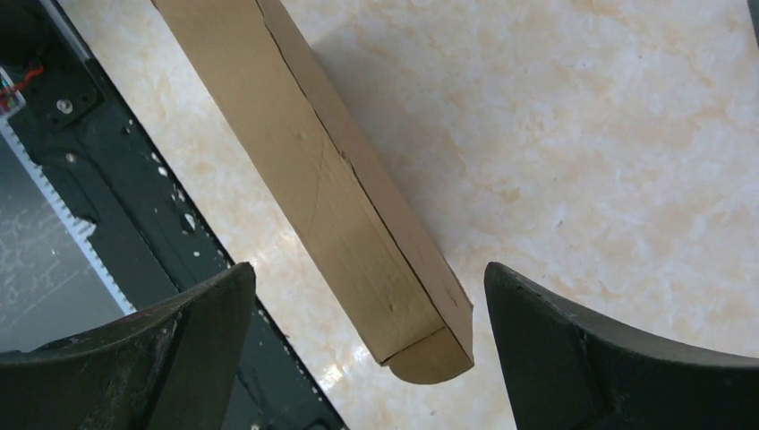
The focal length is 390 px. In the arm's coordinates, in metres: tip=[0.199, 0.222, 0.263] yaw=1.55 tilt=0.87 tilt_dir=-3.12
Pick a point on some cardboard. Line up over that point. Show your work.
Cardboard: pixel (391, 279)
Spot straight below the gripper: (377, 254)
Gap right in the image ≈ 0.008 m
Gap up in the image ≈ -0.014 m
Image right, in the arm's axes = (cos(yaw), sin(yaw)) = (cos(1.55), sin(1.55)) = (0.021, 1.000)
Image up, in the arm's axes = (-sin(yaw), cos(yaw)) = (-1.000, 0.021)
Move = gap right * image right + gap up * image up = 0.008 * (0.021, 1.000) + (-0.014) * (-1.000, 0.021) = (0.014, 0.008) m
Target = tip + move = (0.199, 0.222) + (0.014, 0.008) = (0.213, 0.230) m
Length of the move = sqrt(0.014^2 + 0.008^2) = 0.016 m
Lined up before the move (within 0.02 m)? 0.016 < 0.02, so yes
